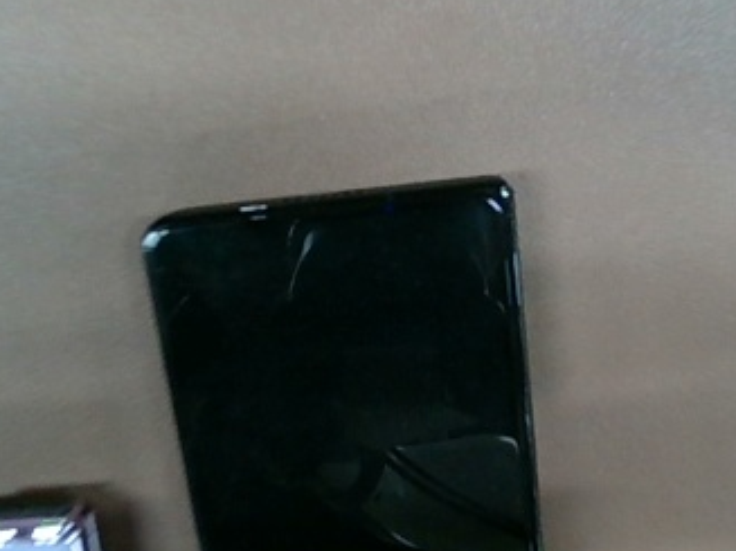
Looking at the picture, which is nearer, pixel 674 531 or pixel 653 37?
pixel 653 37

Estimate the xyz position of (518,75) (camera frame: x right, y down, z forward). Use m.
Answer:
(0.029, -0.039, 0.168)

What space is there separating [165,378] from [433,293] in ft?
0.18

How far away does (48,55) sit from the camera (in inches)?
6.65

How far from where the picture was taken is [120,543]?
19.4 cm

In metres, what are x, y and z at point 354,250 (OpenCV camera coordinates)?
(-0.002, -0.005, 0.169)

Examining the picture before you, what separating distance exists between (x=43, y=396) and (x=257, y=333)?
0.163 ft

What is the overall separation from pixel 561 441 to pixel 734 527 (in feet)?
0.15

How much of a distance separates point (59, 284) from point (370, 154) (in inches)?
2.66

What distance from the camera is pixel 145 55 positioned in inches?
6.64

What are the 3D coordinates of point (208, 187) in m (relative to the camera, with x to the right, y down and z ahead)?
(-0.031, -0.017, 0.175)

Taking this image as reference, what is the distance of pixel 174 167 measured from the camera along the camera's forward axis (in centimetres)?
17.4

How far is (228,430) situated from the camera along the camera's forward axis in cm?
17.7

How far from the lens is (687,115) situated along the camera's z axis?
169mm

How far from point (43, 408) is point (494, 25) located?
0.12 m

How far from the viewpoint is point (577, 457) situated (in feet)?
0.61

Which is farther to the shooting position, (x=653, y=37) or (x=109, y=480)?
(x=109, y=480)

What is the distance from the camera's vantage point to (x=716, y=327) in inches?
7.05

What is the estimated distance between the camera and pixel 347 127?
171 millimetres

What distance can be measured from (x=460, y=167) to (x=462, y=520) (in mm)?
73
